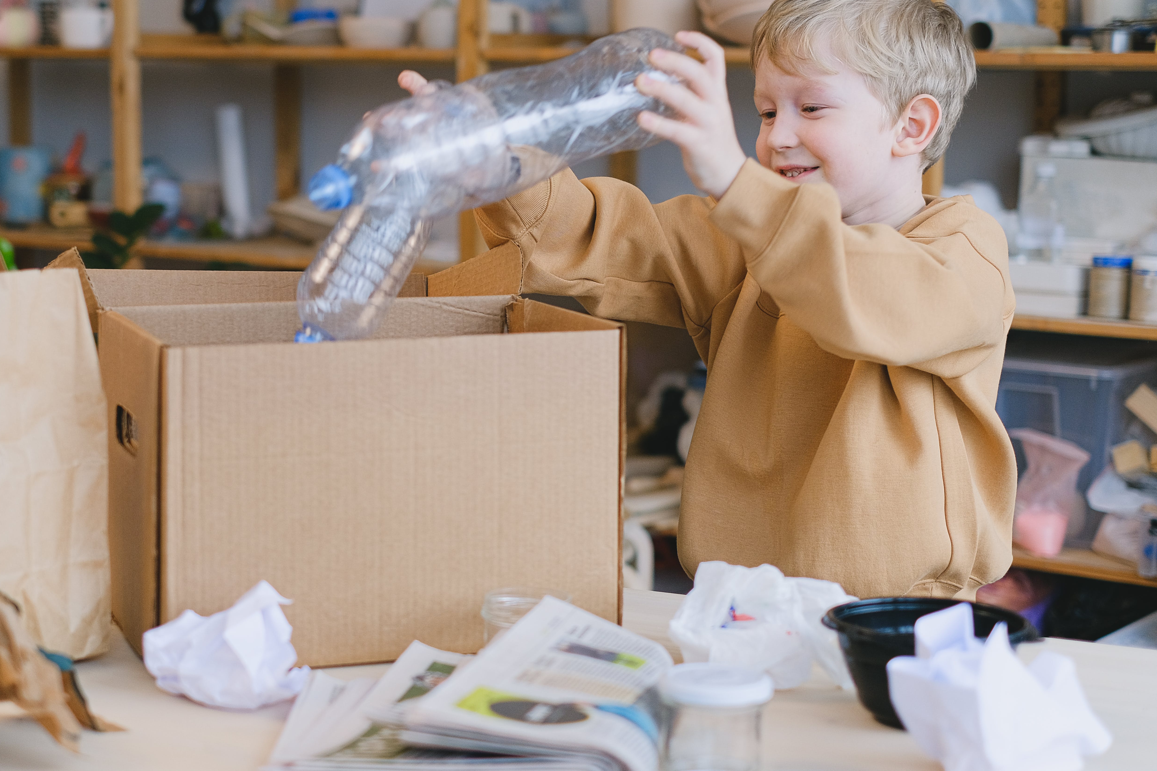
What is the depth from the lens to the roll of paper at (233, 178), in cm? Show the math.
Edges: (228, 103), (238, 238)
Actual size across the view ~ 33.3 cm
Size in the image = sqrt((238 - 228)**2 + (238 - 103)**2) = 135 px
Focal length ~ 1260 px
Distance = focal length * actual size / size in the image = 1260 * 33.3 / 135 = 310.8 cm
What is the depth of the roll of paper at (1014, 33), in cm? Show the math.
Edges: (969, 35), (1059, 35)
Actual size across the view ~ 15.1 cm
Size in the image = 1059 - 969 = 90 px
Distance = focal length * actual size / size in the image = 1260 * 15.1 / 90 = 211.4 cm
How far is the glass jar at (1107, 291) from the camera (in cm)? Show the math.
Edges: (1111, 255), (1107, 318)
Actual size across the view ~ 10.3 cm
Size in the image = sqrt((1111 - 1107)**2 + (318 - 255)**2) = 63 px
Distance = focal length * actual size / size in the image = 1260 * 10.3 / 63 = 206.0 cm
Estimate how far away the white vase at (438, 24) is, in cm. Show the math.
Edges: (437, 4), (436, 48)
Actual size across the view ~ 9.0 cm
Size in the image = sqrt((437 - 436)**2 + (48 - 4)**2) = 44 px
Distance = focal length * actual size / size in the image = 1260 * 9.0 / 44 = 257.7 cm
